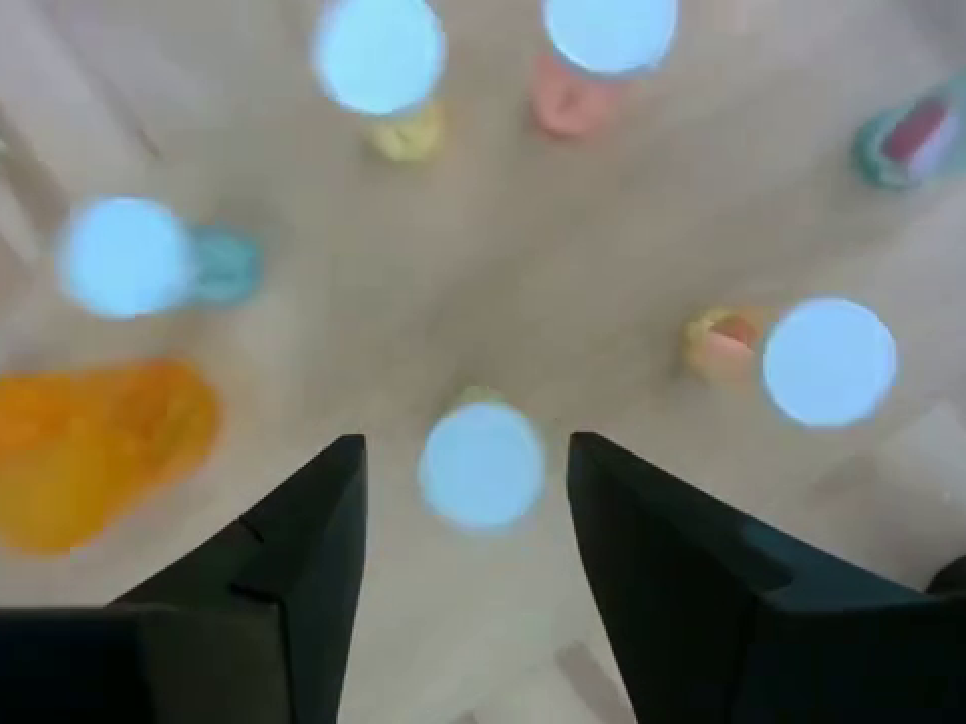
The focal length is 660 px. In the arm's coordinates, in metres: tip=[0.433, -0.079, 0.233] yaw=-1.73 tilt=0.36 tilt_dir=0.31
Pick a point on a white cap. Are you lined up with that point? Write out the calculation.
White cap: pixel (381, 41)
Where the gripper would land: (494, 438)
Gap right in the image ~ -0.023 m
Gap up in the image ~ 0.082 m
Image right, in the arm's axes = (cos(yaw), sin(yaw)) = (cos(-1.73), sin(-1.73)) = (-0.159, -0.987)
Image up, in the arm's axes = (-sin(yaw), cos(yaw)) = (0.987, -0.159)
Move = gap right * image right + gap up * image up = -0.023 * (-0.159, -0.987) + 0.082 * (0.987, -0.159) = (0.085, 0.010) m
New position = tip + move = (0.433, -0.079) + (0.085, 0.010) = (0.518, -0.069) m
Length of the move = sqrt(0.085**2 + 0.010**2) = 0.086 m
Lined up (within 0.02 m)? 0.086 >= 0.02, so no
